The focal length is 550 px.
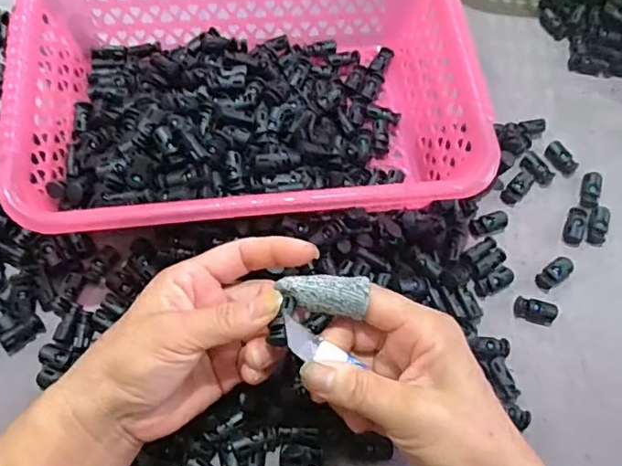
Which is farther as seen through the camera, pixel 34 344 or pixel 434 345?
pixel 34 344

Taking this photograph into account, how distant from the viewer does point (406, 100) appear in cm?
45.4

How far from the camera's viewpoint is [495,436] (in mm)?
256

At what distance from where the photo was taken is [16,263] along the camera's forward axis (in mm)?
374

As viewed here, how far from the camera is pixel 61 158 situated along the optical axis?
1.247ft

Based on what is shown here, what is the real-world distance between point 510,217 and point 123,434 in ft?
1.021

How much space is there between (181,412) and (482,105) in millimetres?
269

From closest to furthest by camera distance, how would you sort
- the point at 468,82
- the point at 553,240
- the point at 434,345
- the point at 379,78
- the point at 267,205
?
the point at 434,345 < the point at 267,205 < the point at 468,82 < the point at 553,240 < the point at 379,78

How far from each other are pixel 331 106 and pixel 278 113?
0.157 ft

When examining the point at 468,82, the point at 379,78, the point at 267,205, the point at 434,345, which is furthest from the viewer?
the point at 379,78

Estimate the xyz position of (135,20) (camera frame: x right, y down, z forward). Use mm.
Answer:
(-139, -167, 441)

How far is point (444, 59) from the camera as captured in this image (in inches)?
16.07

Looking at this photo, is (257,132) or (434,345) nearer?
(434,345)

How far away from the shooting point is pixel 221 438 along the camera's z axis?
327 mm

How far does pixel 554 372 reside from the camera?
1.230ft

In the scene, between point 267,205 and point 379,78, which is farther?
point 379,78

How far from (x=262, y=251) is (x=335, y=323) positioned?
5.9cm

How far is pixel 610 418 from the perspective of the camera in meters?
0.366

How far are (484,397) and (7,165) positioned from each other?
297 mm

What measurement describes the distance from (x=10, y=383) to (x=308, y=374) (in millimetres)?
212

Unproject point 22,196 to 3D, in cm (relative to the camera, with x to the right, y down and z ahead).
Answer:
(-17.1, -2.1, 32.4)

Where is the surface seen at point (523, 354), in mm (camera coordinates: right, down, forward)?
(146, 84, 378)

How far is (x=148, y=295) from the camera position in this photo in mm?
297
